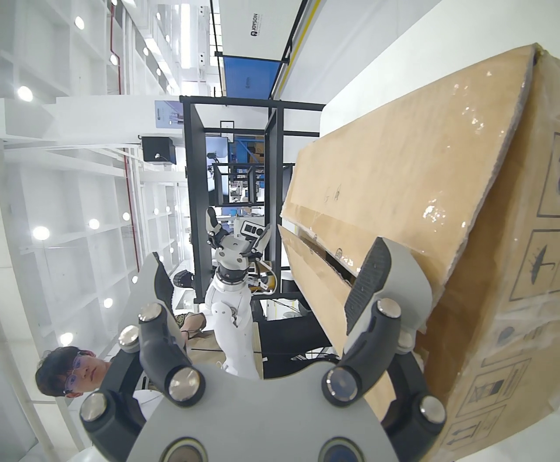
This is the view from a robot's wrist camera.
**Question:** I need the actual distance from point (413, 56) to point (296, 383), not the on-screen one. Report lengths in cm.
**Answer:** approx 44.7 cm

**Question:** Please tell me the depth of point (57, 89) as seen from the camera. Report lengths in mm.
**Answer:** Close to 2837 mm.

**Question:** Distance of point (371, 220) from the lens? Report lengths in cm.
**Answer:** It's roughly 13.1 cm from the lens.

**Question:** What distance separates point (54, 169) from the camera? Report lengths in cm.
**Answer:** About 299.0 cm from the camera.

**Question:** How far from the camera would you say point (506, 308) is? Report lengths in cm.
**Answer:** I'd estimate 8.6 cm.

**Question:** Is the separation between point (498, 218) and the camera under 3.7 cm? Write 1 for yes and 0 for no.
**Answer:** 0

